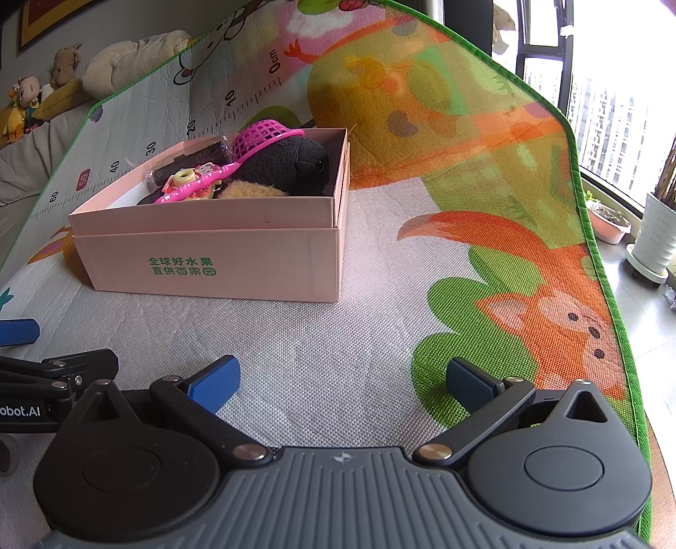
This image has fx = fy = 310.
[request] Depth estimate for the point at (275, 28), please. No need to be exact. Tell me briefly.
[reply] Somewhere near 38cm.
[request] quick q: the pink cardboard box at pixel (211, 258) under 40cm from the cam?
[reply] Yep
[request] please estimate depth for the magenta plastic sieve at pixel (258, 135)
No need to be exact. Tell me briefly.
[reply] Roughly 24cm from the viewpoint.
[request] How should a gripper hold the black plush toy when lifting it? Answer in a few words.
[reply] Gently, around its soft body
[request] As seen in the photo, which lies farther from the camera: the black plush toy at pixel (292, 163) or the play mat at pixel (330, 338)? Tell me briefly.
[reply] The black plush toy is more distant.
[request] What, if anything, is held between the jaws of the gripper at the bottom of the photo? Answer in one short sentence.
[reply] The gripper is open and holding nothing.
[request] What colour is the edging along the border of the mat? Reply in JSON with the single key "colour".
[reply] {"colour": "green"}
